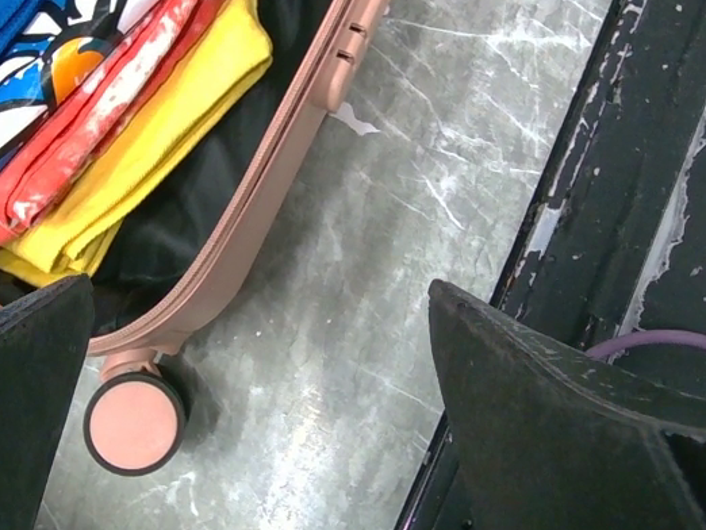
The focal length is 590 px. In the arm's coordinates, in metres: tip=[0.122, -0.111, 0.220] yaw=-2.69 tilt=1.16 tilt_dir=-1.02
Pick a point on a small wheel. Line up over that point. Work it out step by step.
Small wheel: at (134, 414)
Where the gripper would land: (353, 336)
Offset right in the picture ≈ -0.114 m
Offset up in the picture ≈ -0.045 m
Picture right, in the arm's axes = (cos(yaw), sin(yaw)) = (cos(-2.69), sin(-2.69)) = (-0.900, -0.436)
Picture up, in the arm's axes = (-sin(yaw), cos(yaw)) = (0.436, -0.900)
Move = offset right · picture right + offset up · picture up = -0.114 · (-0.900, -0.436) + (-0.045) · (0.436, -0.900) = (0.083, 0.090) m
Target = tip + move = (0.122, -0.111) + (0.083, 0.090) = (0.205, -0.021) m
Length of the move = √(0.083² + 0.090²) = 0.122 m
Lined up already (within 0.02 m)? 0.122 ≥ 0.02, so no
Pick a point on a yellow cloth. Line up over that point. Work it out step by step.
Yellow cloth: at (62, 246)
Where the gripper would land: (353, 336)
Offset right in the picture ≈ -0.152 m
Offset up in the picture ≈ 0.044 m
Picture right, in the arm's axes = (cos(yaw), sin(yaw)) = (cos(-2.69), sin(-2.69)) = (-0.900, -0.436)
Picture up, in the arm's axes = (-sin(yaw), cos(yaw)) = (0.436, -0.900)
Move = offset right · picture right + offset up · picture up = -0.152 · (-0.900, -0.436) + 0.044 · (0.436, -0.900) = (0.156, 0.027) m
Target = tip + move = (0.122, -0.111) + (0.156, 0.027) = (0.278, -0.084) m
Length of the move = √(0.156² + 0.027²) = 0.158 m
Lined up already (within 0.02 m)? 0.158 ≥ 0.02, so no
